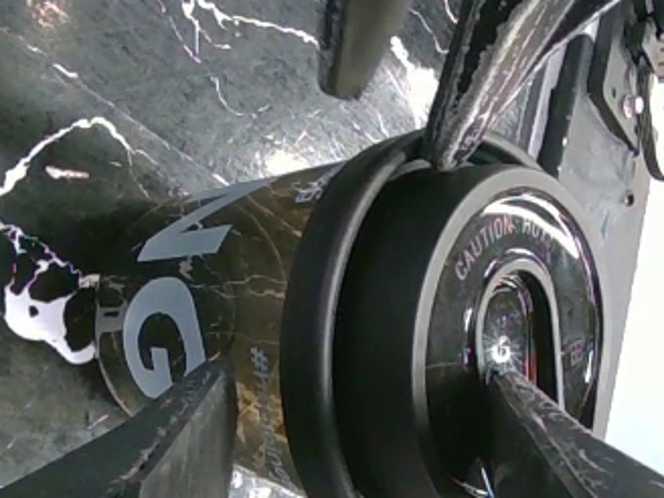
The camera is separated from point (600, 225) by 44cm.
From where the picture was taken, point (171, 304) is about 17cm away.
Of point (130, 379) and point (296, 395), the one in front from the camera's view is point (296, 395).
The camera is separated from point (108, 33) by 21cm.
From the lens, point (211, 55) is about 23cm away.
By my estimate, point (656, 482) is 9cm from the camera.
